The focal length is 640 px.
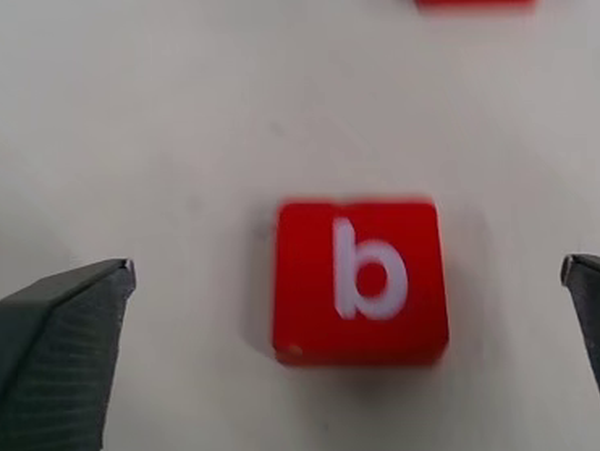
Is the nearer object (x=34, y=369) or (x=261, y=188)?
(x=34, y=369)

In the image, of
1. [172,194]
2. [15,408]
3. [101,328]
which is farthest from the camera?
[172,194]

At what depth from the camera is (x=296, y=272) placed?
122mm

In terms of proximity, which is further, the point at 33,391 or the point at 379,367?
the point at 379,367

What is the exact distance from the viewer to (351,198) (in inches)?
5.59

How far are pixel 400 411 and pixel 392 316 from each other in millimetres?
19

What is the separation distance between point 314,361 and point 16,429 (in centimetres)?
6.3

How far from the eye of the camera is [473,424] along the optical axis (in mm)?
117

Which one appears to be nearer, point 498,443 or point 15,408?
point 15,408

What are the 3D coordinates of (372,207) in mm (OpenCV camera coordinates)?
(14, -4, 127)

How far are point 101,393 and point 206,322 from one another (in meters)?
0.042

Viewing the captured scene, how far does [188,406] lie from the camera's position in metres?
0.121

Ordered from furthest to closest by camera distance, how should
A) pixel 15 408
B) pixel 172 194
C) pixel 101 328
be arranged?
pixel 172 194, pixel 101 328, pixel 15 408

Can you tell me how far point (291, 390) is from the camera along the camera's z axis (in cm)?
12.2

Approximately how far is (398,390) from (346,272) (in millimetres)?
25

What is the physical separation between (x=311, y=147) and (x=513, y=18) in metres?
0.068

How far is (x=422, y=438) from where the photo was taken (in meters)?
0.116

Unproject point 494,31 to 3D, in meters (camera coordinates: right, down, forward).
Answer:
(0.051, -0.051, 0.166)

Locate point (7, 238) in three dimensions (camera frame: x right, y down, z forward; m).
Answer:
(-0.063, 0.003, 0.138)

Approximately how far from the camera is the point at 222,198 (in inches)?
5.69

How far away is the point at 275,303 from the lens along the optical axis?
0.391 ft

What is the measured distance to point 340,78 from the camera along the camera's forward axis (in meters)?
0.161

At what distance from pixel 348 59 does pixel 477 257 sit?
0.063 m
